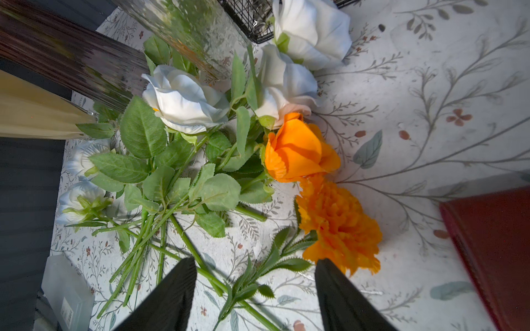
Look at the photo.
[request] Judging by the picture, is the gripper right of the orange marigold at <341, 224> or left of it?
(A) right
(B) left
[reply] (B)
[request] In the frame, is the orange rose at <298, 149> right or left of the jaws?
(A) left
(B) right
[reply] (B)
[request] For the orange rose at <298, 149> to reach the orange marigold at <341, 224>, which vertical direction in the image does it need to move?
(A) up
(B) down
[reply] (B)
